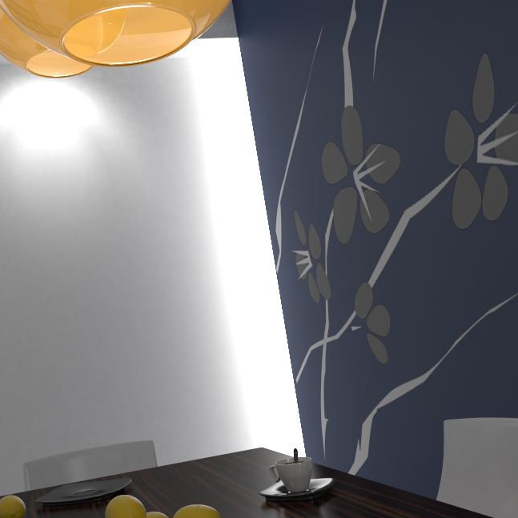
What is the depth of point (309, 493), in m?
1.557
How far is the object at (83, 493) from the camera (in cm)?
191.6
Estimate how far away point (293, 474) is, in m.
1.541
